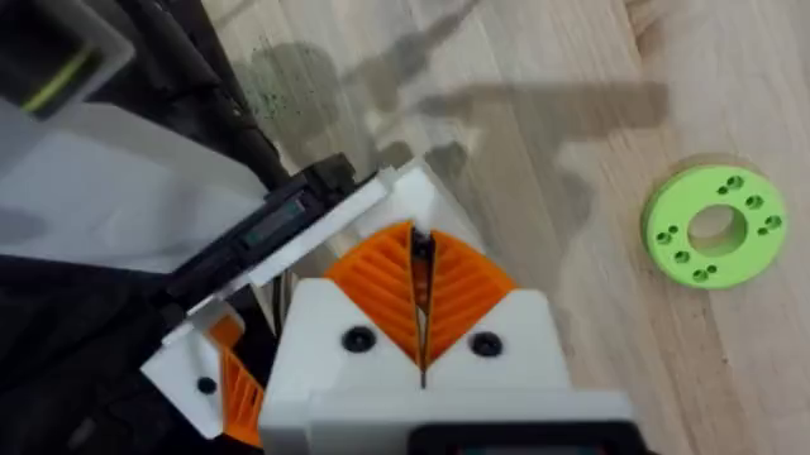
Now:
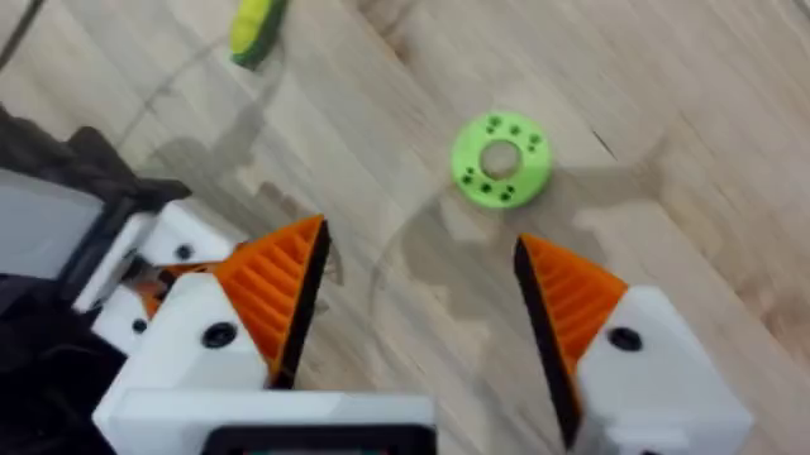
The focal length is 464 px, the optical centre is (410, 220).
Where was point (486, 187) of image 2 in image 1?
[682, 255]
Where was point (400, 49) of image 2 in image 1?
[644, 32]
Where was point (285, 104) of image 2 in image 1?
[462, 51]
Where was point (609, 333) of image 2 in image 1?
on the gripper
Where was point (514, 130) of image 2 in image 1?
[751, 200]
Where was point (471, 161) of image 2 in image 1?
[679, 219]
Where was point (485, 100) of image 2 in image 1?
[724, 138]
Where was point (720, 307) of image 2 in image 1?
out of view
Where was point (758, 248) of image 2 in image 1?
out of view
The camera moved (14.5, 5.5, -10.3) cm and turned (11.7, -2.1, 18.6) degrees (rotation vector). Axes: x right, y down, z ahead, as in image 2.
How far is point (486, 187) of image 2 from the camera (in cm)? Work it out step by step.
Same point in image 1: (682, 255)
Lens distortion: small
With the camera's turn undone = (682, 255) rotated by (-11.7, 2.1, -18.6) degrees = (722, 256)
Disparity in x = 722 - 486 = 236 px
Pixels from centre = 722 - 410 = 312 px
Depth = (focal length * move right - pixels from centre * move ahead) / disparity = (464 * 14.5 - 312 * (-10.3)) / 236 = (6728 - (-3213.6)) / 236 = 9941.6 / 236 = 42.1 cm
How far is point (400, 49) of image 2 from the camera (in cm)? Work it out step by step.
Same point in image 1: (644, 32)
Lens distortion: small
With the camera's turn undone = (644, 32) rotated by (-11.7, 2.1, -18.6) degrees = (594, 69)
Disparity in x = 594 - 400 = 194 px
Pixels from centre = 594 - 410 = 184 px
Depth = (focal length * move right - pixels from centre * move ahead) / disparity = (464 * 14.5 - 184 * (-10.3)) / 194 = (6728 - (-1895.2)) / 194 = 8623.2 / 194 = 44.4 cm
